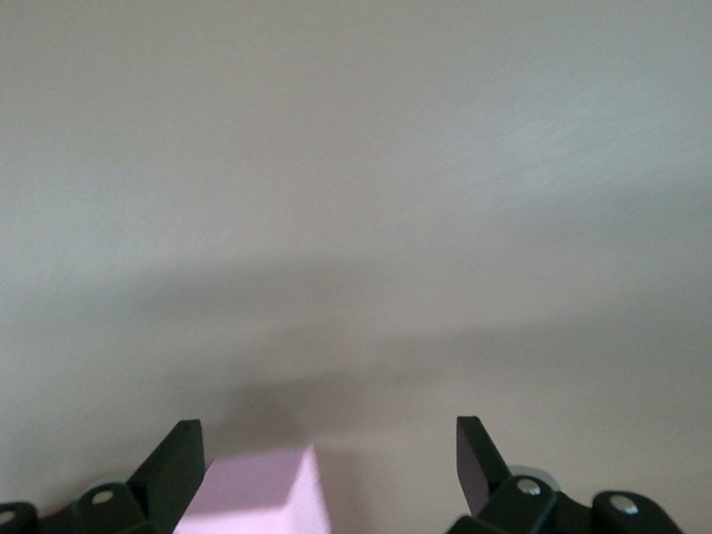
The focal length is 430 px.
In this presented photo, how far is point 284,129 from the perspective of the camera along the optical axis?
0.810 ft

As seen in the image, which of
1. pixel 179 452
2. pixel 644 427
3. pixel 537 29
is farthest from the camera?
pixel 644 427

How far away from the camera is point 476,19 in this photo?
0.24m

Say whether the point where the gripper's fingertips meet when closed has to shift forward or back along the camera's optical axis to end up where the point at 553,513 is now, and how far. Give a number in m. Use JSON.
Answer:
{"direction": "back", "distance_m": 0.068}

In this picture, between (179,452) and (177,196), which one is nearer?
(179,452)

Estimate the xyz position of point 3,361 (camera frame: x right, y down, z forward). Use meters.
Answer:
(-0.224, 0.058, 0.270)

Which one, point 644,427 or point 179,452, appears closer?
point 179,452

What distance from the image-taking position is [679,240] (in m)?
0.24

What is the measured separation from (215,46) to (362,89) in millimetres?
87

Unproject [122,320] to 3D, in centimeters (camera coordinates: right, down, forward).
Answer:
(-14.5, 3.2, 26.3)

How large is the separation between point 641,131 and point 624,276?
0.269 feet

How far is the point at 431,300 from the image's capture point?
0.25 metres

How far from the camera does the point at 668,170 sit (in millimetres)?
241

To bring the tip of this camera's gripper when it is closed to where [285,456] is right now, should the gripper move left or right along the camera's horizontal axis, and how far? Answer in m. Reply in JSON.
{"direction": "left", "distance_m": 0.034}

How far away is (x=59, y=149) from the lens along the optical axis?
0.831 ft

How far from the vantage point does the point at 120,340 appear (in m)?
0.27

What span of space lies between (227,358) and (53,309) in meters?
0.11

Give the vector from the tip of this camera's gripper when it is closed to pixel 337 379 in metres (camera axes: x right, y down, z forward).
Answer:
(-0.002, 0.008, 0.098)

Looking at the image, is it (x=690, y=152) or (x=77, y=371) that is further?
(x=77, y=371)

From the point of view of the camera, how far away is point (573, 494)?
264 mm

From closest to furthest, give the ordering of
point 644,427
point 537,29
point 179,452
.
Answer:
point 179,452, point 537,29, point 644,427

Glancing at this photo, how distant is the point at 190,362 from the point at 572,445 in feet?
0.79

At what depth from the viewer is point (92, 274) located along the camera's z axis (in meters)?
0.26

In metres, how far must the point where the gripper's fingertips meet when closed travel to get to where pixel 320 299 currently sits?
0.10

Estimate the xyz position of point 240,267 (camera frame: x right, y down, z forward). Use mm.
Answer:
(-70, -1, 257)

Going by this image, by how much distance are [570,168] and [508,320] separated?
0.307ft

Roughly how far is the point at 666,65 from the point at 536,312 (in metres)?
0.15
